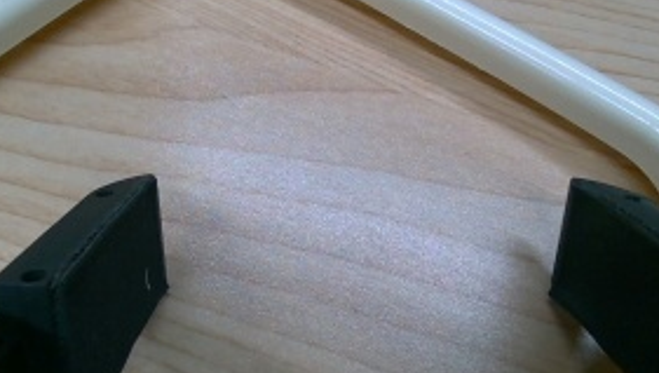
Is it pixel (113,247) or pixel (123,15) that's farther from the camera? Tell me briefly. Answer: pixel (123,15)
Checking: how far is pixel (195,76) from my camera right now, in inches? Answer in a sentence. Answer: It's 5.0 inches away.
Estimate the distance between the camera and pixel (474,24). Use inches. Tell me briefly. Answer: Roughly 4.8 inches.
Say the depth of pixel (437,174). Use inches. Answer in a sentence. Answer: It's 4.5 inches away.
Please report the distance between the lens and pixel (367,353). Use inches. Tell me briefly. Answer: Maybe 3.8 inches.
Depth to pixel (531,212), please. Use inches. Tell me briefly. Answer: Roughly 4.4 inches.
What's the distance between pixel (367,353) and pixel (474,24), in inches? Tell me briefly. Answer: roughly 3.1 inches
Please give distance of pixel (437,174) from pixel (113,247). Use inches. Tell me briefly. Answer: About 2.8 inches apart.
